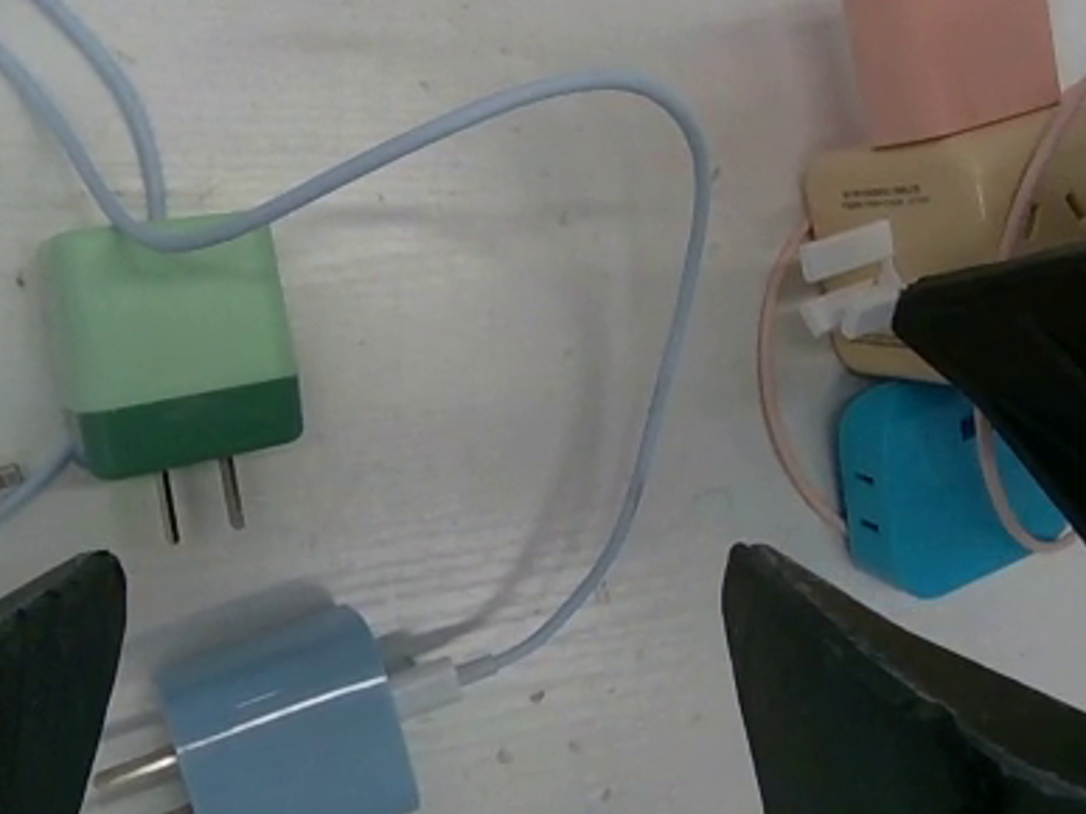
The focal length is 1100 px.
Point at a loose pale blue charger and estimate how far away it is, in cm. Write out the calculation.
Location: (287, 748)
Endpoints: (182, 777), (396, 702)
Size in pixels = sqrt((396 - 182)^2 + (777 - 702)^2) = 227 px
Physical size: about 4.2 cm
Distance = focal length * physical size / size in pixels = 1100 * 4.2 / 227 = 20.4 cm
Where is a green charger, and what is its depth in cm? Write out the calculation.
Location: (169, 349)
Endpoints: (60, 395), (292, 356)
Size in pixels = sqrt((292 - 60)^2 + (395 - 356)^2) = 235 px
Physical size: about 4.1 cm
Distance = focal length * physical size / size in pixels = 1100 * 4.1 / 235 = 19.2 cm
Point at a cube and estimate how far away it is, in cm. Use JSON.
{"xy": [949, 32], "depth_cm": 23.4}
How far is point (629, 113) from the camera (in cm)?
26.3
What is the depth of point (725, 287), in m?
0.27
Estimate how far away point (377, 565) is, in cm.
24.0
